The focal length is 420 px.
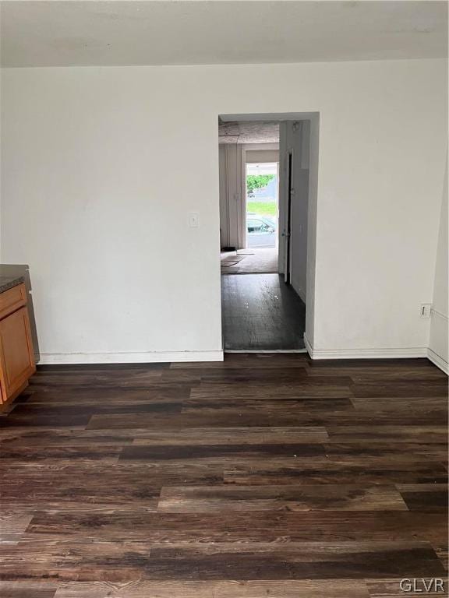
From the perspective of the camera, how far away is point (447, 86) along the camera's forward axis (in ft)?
10.5

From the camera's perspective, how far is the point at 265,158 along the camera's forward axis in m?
11.1

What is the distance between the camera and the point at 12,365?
9.87 ft

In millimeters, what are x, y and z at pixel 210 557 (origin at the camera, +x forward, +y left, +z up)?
(1751, 58, -1093)

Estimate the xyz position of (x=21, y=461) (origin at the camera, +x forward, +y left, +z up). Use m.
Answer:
(2.41, 1.18, -0.94)

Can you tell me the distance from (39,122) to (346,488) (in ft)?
11.2

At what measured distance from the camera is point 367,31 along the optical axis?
8.44 ft

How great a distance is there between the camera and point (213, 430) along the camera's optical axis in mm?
2680

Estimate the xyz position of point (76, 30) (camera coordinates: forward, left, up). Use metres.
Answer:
(2.51, 0.90, 1.62)

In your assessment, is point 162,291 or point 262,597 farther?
point 162,291

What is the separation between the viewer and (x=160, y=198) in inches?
136

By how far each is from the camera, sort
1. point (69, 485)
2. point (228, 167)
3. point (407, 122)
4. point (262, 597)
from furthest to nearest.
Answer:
point (228, 167)
point (407, 122)
point (69, 485)
point (262, 597)

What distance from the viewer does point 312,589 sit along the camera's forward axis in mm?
1608

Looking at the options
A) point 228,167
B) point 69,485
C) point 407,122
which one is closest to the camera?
point 69,485

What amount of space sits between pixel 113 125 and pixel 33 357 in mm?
2005

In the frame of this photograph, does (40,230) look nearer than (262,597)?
No

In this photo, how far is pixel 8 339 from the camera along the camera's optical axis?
2.97 m

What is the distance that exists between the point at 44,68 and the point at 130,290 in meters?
1.86

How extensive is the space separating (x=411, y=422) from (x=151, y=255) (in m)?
2.36

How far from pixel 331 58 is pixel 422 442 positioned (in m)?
2.75

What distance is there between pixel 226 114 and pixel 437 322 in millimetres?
2456

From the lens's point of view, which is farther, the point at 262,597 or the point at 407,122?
the point at 407,122

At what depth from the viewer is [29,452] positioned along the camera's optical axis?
2.50m
